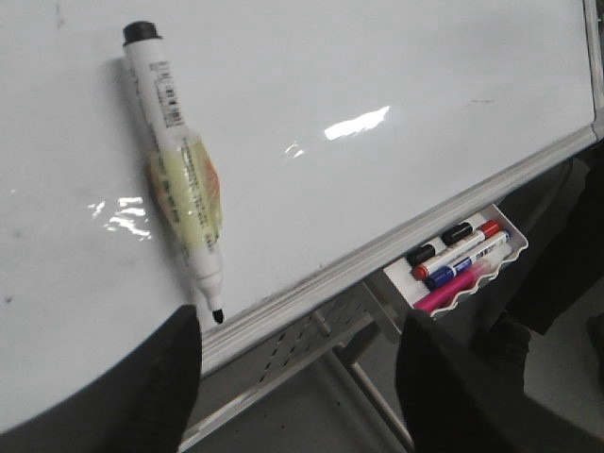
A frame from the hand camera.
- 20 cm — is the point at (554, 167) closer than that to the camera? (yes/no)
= no
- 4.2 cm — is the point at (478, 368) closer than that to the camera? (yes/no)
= no
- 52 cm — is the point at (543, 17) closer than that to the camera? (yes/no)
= yes
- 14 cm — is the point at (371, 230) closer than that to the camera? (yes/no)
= no
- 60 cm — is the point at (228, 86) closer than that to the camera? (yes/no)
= yes
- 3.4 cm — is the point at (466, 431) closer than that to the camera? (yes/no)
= no
